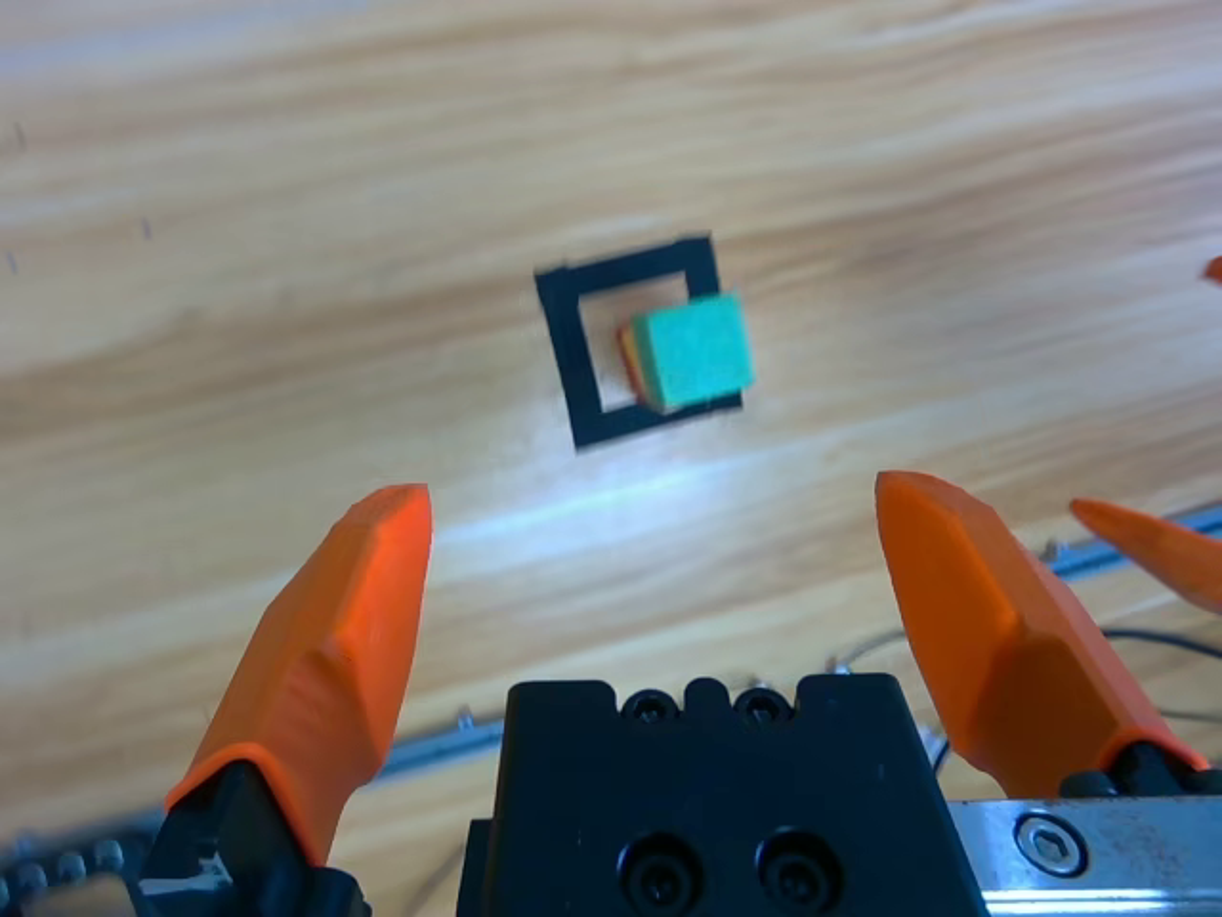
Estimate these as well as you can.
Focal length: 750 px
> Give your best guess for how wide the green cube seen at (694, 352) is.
2.1 inches
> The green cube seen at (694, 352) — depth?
13.8 inches
